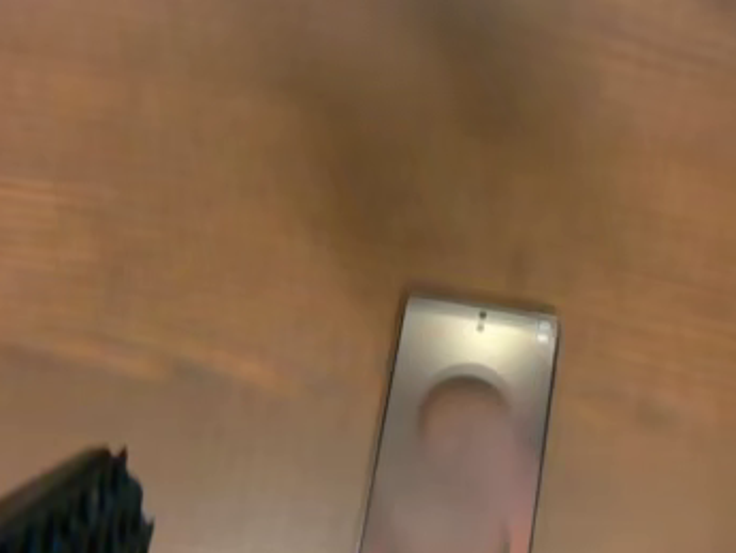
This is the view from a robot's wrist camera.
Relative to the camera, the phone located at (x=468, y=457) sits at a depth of 12.6 in.
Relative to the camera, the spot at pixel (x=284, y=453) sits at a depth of 12.9 in.
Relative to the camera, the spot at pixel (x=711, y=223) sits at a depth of 13.6 in.
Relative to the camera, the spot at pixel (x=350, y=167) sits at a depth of 13.8 in.
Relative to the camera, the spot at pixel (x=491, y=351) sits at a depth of 12.8 in.
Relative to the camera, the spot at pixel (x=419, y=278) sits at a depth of 13.4 in.
